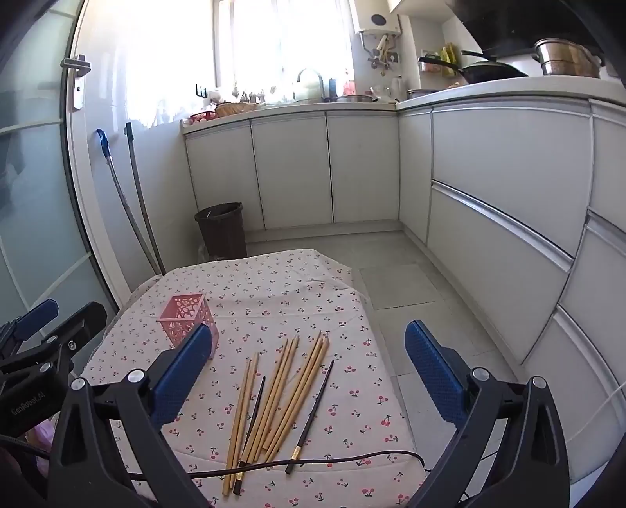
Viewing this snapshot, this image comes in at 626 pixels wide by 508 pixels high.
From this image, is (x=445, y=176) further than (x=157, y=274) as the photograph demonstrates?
Yes

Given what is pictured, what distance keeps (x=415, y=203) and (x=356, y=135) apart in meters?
0.476

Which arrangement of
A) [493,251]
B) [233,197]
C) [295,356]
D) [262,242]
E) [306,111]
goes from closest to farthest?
[295,356]
[493,251]
[306,111]
[233,197]
[262,242]

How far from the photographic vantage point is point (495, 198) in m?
0.517

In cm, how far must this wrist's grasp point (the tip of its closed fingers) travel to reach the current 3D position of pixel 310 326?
33.1

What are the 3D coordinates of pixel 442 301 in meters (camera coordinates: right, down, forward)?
(0.521, 0.170, 0.827)

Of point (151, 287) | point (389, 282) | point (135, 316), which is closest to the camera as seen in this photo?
point (135, 316)

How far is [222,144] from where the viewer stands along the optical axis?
45.62 inches

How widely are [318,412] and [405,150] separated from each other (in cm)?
124.4

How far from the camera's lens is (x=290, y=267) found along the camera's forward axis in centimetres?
63.9

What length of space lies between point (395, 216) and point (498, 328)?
38.09 inches

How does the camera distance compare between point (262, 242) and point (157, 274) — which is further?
point (262, 242)

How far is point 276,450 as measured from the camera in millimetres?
232

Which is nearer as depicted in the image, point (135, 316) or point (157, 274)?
point (135, 316)

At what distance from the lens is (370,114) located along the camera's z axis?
1098 millimetres

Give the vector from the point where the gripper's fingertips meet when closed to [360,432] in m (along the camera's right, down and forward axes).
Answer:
(0.066, 0.189, 0.118)

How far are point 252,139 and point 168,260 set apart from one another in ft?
2.466

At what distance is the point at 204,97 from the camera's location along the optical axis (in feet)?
4.376

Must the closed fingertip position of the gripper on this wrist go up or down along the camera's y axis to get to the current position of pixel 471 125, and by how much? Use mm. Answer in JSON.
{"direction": "up", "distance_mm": 454}

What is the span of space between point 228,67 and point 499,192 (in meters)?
2.050

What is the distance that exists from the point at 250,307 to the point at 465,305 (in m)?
0.791

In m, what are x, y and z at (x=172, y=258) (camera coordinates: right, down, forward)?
(-0.650, 0.003, 1.021)

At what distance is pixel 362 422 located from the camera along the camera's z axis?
261mm

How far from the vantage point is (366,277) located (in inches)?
40.90

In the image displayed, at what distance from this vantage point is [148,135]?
0.794m

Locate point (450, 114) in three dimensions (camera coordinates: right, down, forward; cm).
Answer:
(50.3, -51.0, 63.4)

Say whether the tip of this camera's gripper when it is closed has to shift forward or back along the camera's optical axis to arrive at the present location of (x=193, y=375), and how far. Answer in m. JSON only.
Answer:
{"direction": "back", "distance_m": 0.044}
